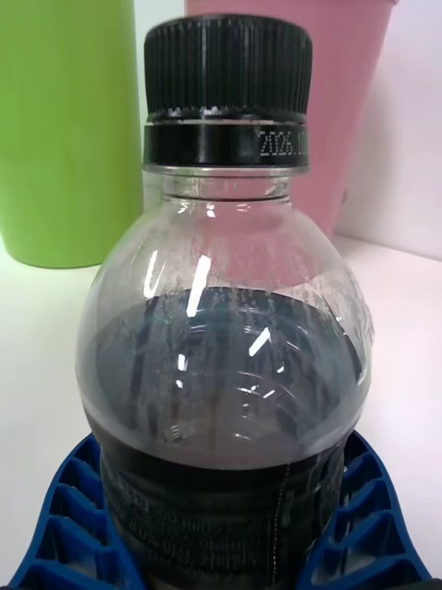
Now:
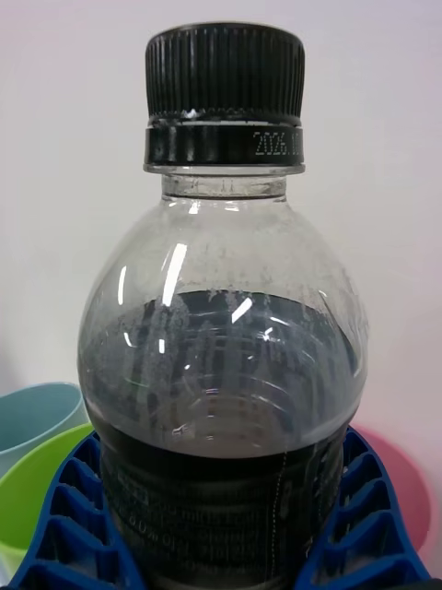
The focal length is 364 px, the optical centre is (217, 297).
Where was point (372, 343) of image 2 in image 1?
out of view
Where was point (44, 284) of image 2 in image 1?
out of view
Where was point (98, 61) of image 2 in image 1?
out of view
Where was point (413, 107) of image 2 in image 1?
out of view
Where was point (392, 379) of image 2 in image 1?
out of view
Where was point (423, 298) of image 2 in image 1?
out of view
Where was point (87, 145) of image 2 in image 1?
out of view
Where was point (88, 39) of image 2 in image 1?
out of view
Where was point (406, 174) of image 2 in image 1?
out of view
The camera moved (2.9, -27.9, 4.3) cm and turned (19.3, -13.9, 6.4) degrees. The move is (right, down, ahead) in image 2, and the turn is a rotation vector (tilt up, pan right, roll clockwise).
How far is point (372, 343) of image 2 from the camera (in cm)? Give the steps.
In image 1: out of view, so can't triangulate
Estimated depth ≈ 32.8 cm
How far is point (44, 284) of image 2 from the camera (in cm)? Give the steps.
In image 1: out of view, so can't triangulate
Estimated depth ≈ 66.5 cm
